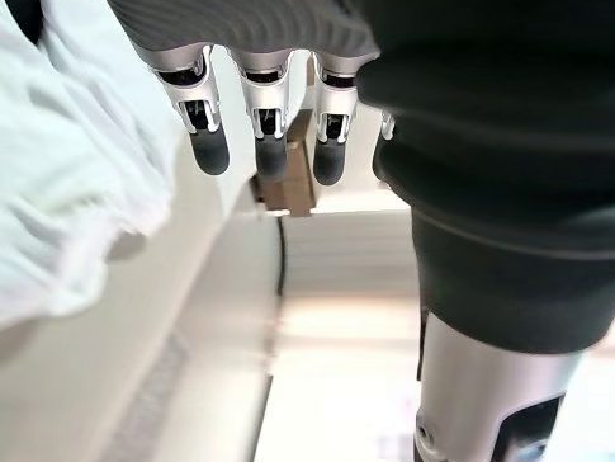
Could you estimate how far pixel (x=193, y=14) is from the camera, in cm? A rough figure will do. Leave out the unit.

8

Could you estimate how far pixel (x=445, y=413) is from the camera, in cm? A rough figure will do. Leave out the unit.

7

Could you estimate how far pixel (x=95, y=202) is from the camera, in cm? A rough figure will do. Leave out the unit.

38

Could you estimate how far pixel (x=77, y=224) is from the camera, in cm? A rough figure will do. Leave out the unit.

37

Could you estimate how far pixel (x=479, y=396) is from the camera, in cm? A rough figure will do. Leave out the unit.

7

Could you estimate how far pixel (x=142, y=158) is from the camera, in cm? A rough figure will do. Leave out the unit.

44

